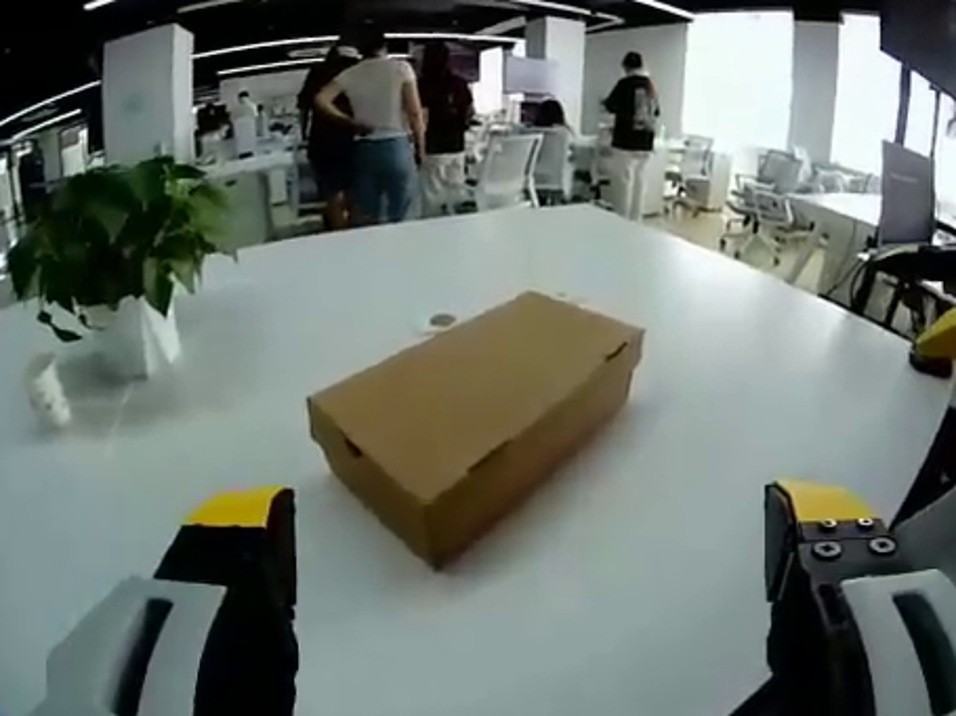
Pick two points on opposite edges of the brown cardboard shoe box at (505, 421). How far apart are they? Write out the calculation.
Real span ≈ 16.6 cm
Edges: (433, 338), (550, 473)
Span in pixels = √((550 - 433)² + (473 - 338)²) = 179 px
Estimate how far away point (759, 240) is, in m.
3.72
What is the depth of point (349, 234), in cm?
105.4
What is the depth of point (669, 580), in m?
0.28
